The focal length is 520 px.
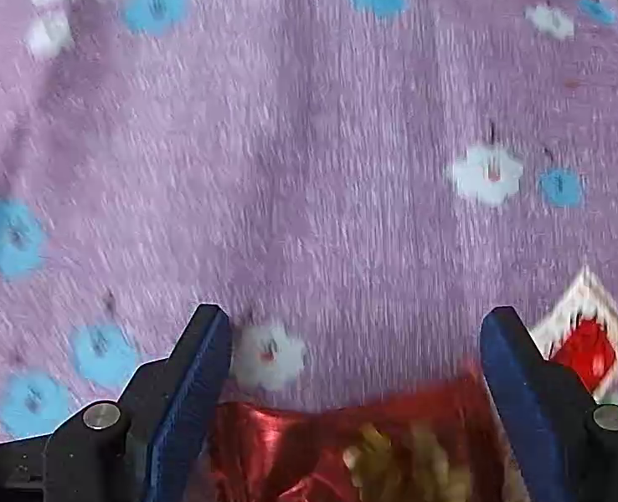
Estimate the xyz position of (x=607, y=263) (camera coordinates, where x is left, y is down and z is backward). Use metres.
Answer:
(-0.105, 0.007, -0.161)

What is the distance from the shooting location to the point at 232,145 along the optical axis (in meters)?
0.15

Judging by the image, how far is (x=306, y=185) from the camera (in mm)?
153

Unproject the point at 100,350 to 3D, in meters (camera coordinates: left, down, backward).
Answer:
(0.055, 0.027, -0.126)

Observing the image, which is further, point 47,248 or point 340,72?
point 340,72

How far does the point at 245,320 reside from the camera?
0.448ft

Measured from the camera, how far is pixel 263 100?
0.521 ft

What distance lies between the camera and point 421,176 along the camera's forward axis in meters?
0.16

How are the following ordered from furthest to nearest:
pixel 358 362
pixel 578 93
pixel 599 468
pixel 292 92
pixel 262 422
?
pixel 578 93 → pixel 292 92 → pixel 358 362 → pixel 262 422 → pixel 599 468

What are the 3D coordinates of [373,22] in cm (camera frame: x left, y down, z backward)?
(-2.4, -8.6, -17.9)

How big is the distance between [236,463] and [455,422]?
5.4 cm

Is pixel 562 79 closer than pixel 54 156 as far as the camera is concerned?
No

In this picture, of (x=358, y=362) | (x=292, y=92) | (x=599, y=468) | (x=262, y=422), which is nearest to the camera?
(x=599, y=468)

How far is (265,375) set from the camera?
13.3 cm

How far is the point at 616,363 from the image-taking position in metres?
0.14

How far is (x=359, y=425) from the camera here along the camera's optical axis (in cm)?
11.4

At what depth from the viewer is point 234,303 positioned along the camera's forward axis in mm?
137

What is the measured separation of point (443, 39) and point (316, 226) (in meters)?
0.10

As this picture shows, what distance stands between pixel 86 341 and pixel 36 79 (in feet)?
0.29

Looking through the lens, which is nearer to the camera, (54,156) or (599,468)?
(599,468)

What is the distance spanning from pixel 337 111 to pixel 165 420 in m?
0.12

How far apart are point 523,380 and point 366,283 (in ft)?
0.22

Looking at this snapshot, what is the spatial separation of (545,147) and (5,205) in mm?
183
